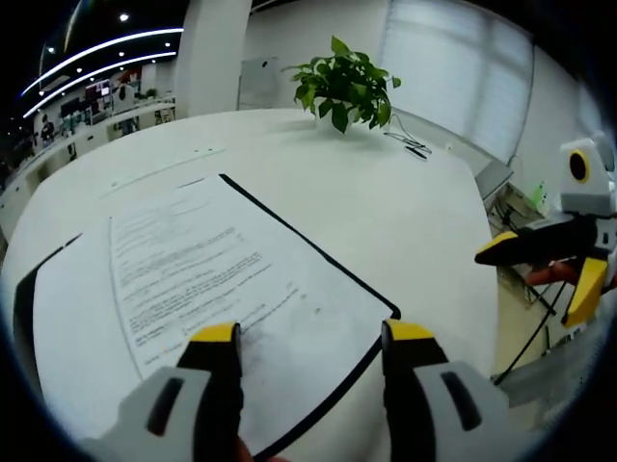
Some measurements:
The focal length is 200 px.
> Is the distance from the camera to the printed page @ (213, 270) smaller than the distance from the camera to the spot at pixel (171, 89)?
yes
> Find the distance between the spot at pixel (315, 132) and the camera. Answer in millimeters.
646 mm.
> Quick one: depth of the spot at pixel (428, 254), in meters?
About 0.236 m.
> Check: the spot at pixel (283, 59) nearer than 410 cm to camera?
yes
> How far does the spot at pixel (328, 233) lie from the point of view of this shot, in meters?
The spot at pixel (328, 233) sits about 0.235 m away.
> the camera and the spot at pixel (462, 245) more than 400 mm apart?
no
